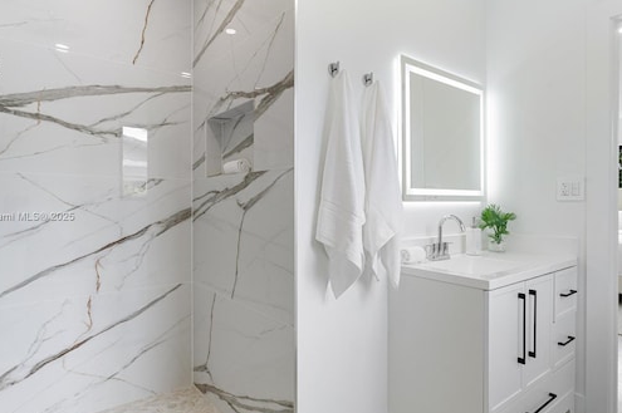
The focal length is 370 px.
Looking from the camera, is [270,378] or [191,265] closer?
[270,378]

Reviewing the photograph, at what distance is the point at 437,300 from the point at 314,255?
559 millimetres

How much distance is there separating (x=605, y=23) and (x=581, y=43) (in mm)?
123

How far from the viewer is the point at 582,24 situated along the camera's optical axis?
201 cm

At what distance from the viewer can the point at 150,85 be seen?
84.6 inches

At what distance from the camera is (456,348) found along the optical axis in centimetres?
148

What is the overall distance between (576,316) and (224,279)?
1.88 m

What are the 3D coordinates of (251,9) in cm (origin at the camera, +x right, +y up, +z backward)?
(-27, 90, -175)

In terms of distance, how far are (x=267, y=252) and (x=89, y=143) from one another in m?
1.13

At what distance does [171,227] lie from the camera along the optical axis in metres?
2.21

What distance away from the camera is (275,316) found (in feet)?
5.11

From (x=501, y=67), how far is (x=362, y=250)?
5.44 feet

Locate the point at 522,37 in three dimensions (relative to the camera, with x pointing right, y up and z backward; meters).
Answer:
(1.26, 1.01, -2.26)

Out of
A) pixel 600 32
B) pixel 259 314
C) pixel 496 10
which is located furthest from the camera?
pixel 496 10

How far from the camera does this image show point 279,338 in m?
1.53

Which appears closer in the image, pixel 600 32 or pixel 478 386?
pixel 478 386

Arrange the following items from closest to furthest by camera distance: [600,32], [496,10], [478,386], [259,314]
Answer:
[478,386] → [259,314] → [600,32] → [496,10]

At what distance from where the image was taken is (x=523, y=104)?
225 centimetres

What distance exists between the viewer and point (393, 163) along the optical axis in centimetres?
161

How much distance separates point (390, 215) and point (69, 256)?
1.59 meters

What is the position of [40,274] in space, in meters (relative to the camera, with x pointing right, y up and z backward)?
(-1.30, -0.33, -1.81)

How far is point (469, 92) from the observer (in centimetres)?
229
